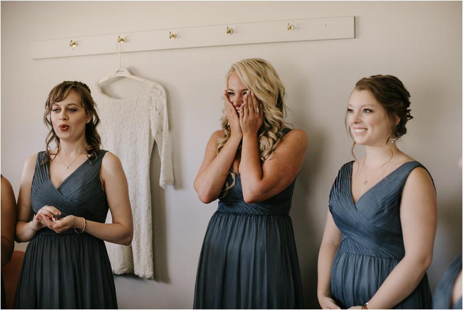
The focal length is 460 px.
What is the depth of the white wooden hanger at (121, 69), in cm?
263.7
